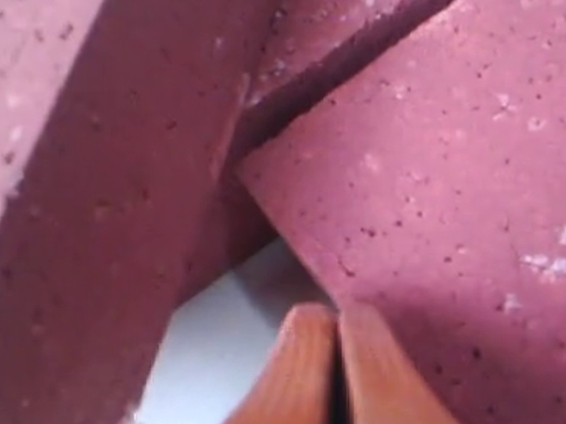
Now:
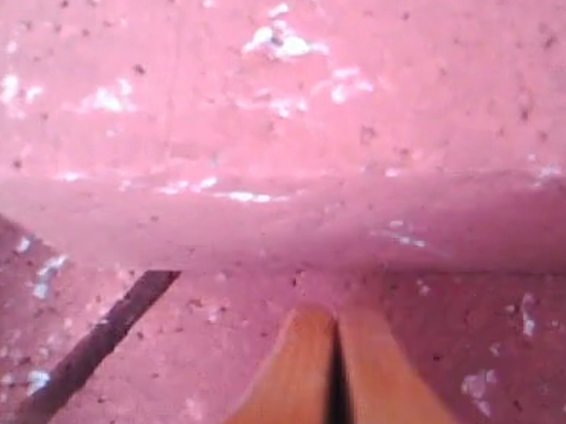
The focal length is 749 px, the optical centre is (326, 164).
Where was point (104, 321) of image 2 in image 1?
out of view
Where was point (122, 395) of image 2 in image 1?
[487, 4]
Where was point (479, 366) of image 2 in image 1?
out of view
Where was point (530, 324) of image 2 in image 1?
out of view
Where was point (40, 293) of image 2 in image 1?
out of view
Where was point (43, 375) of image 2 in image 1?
out of view
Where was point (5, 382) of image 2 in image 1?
out of view
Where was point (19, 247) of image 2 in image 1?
out of view
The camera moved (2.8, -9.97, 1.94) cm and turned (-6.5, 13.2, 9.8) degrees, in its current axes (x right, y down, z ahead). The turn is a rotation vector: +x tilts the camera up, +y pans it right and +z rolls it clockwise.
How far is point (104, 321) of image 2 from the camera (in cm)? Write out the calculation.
Same point in image 1: out of view, so can't triangulate
Estimated depth: about 14.8 cm
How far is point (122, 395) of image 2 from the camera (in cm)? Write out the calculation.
Same point in image 1: (487, 4)
Lens distortion: small
Corrected for the turn = (487, 4) rotated by (6.5, -13.2, -9.8) degrees = (278, -94)
Shift in y = -94 - 395 = -489 px
Pixels from centre = -94 - 164 = -258 px
Depth = (focal length * move down - pixels from centre * move ahead) / shift = (749 * (-9.97) - (-258) * 1.94) / (-489) = (-7467.53 - (-500.52)) / (-489) = -6967.01 / (-489) = 14.2 cm
